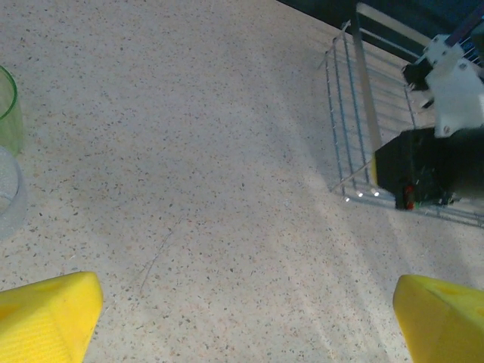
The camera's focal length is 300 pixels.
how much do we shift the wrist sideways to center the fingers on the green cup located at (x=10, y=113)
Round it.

18 centimetres to the left

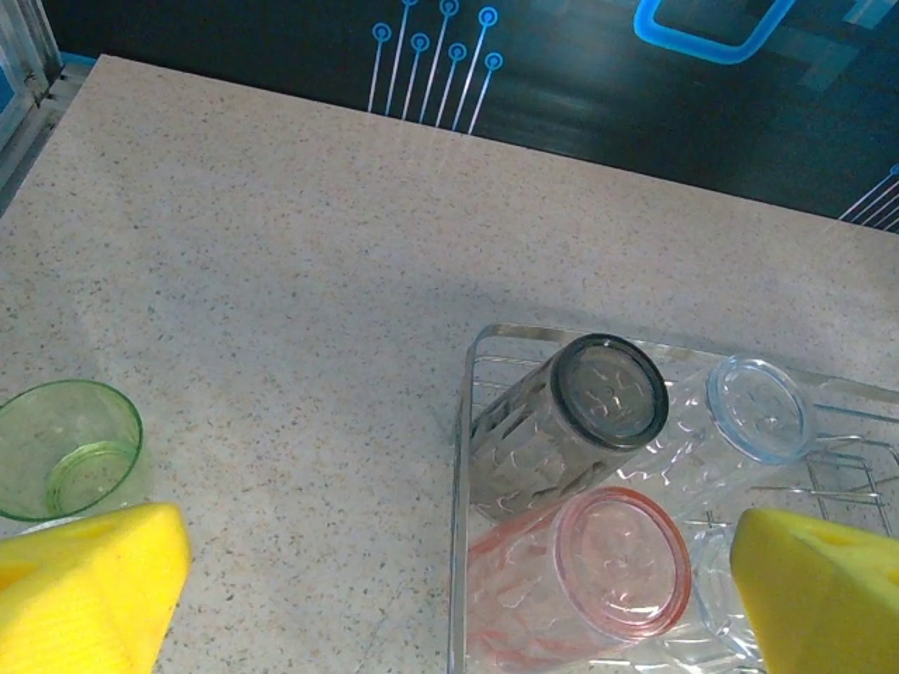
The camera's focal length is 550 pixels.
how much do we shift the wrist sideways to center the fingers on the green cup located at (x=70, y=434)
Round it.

24 centimetres to the left

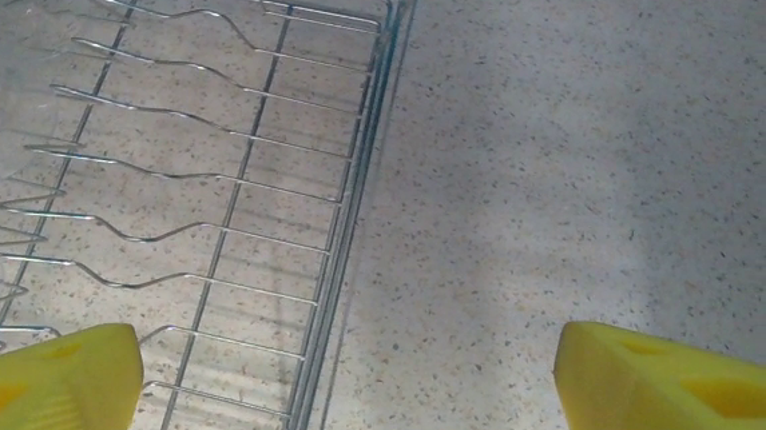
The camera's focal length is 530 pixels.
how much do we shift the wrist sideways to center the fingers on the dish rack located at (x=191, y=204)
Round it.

10 centimetres to the left

